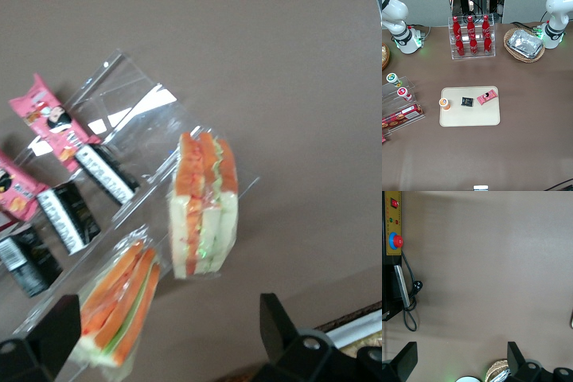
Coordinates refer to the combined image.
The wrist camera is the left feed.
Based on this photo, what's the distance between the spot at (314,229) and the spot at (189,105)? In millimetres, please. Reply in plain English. distance from the spot at (314,229) to the spot at (189,105) is roughly 274 millimetres
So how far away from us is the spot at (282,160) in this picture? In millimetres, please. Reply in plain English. From the viewpoint of this photo, the spot at (282,160) is 472 millimetres away.
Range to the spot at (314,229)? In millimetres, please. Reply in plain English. The camera is separated from the spot at (314,229) by 486 millimetres.
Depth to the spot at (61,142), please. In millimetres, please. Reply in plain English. The spot at (61,142) has a depth from the camera of 393 millimetres.
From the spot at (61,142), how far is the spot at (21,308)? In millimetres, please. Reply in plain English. A string stretched from the spot at (61,142) to the spot at (21,308) would measure 278 millimetres.
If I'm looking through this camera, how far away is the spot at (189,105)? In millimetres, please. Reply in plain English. Measured from the camera, the spot at (189,105) is 457 millimetres away.
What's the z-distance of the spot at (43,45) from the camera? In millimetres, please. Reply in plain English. The camera sees the spot at (43,45) at a depth of 441 millimetres.
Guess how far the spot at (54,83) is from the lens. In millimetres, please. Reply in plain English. The scene depth at the spot at (54,83) is 448 millimetres.
